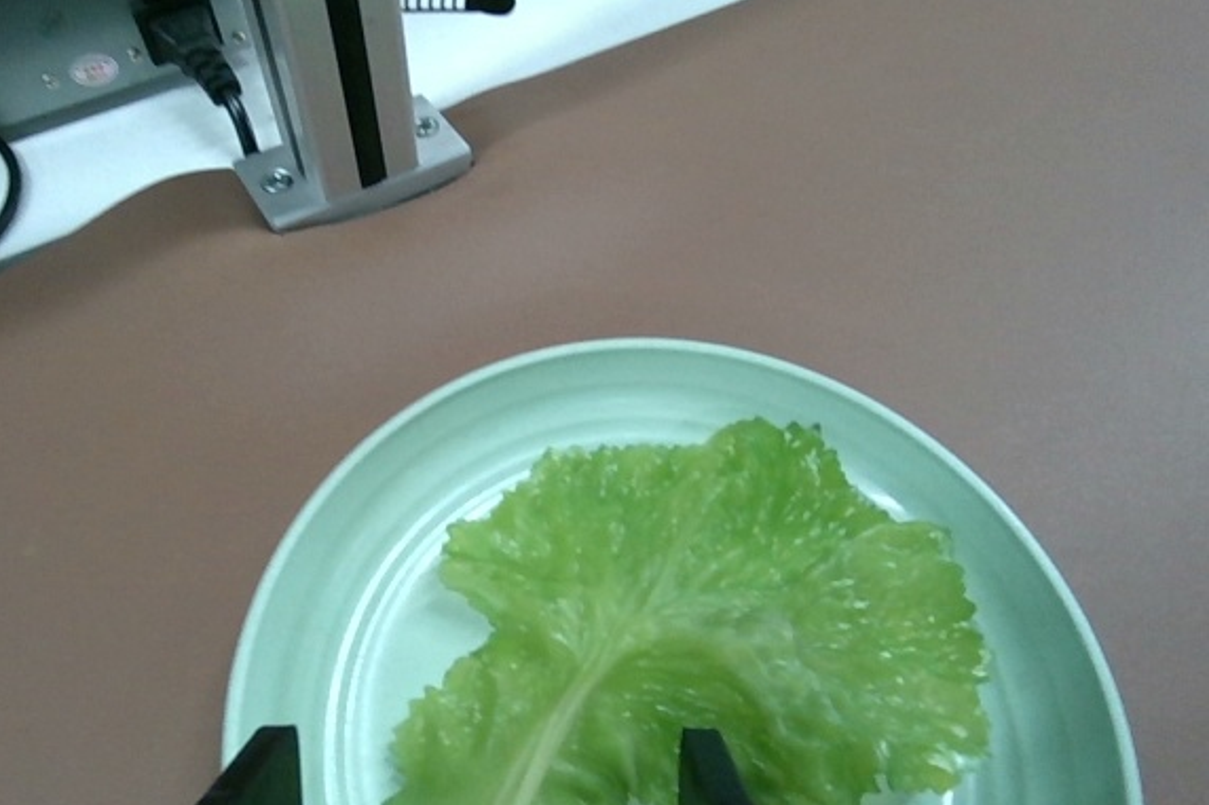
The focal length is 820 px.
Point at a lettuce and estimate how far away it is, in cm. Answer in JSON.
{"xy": [702, 643], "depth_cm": 18.2}
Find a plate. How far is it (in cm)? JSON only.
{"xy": [332, 601], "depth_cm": 20.3}
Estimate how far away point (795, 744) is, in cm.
16.7
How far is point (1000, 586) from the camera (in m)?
0.206
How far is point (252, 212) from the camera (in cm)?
29.4
